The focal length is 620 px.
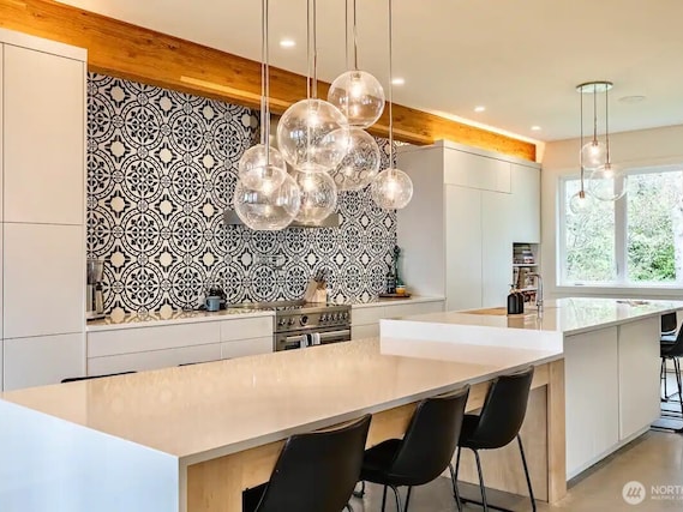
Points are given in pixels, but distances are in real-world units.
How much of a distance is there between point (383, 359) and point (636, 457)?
2136mm

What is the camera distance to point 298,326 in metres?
4.79

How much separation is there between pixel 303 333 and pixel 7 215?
2.25m

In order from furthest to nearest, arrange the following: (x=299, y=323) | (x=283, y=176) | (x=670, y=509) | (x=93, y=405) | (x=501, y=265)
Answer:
(x=501, y=265) → (x=299, y=323) → (x=670, y=509) → (x=283, y=176) → (x=93, y=405)

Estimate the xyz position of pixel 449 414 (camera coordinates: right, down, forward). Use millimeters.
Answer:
(393, 576, 2237)

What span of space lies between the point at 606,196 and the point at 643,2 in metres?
3.73

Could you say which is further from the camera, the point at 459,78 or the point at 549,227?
the point at 549,227

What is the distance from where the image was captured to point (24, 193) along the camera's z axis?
3397 mm

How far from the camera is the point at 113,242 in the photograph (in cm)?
426

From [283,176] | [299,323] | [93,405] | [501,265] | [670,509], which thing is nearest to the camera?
[93,405]

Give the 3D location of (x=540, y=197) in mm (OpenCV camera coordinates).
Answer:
(2591, -765, 7980)

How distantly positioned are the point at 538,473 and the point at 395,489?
124cm

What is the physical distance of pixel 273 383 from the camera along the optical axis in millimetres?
2332

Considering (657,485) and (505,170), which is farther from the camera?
(505,170)

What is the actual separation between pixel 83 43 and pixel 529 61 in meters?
3.19

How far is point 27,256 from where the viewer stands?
340 cm

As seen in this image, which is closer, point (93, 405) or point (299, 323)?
point (93, 405)

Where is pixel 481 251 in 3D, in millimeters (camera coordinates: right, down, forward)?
(1546, -53, 6767)

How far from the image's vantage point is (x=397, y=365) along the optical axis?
9.03 feet

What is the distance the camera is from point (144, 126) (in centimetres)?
446

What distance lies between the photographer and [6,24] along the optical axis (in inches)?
137

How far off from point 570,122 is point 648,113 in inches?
31.9

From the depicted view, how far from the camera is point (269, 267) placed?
17.5 feet
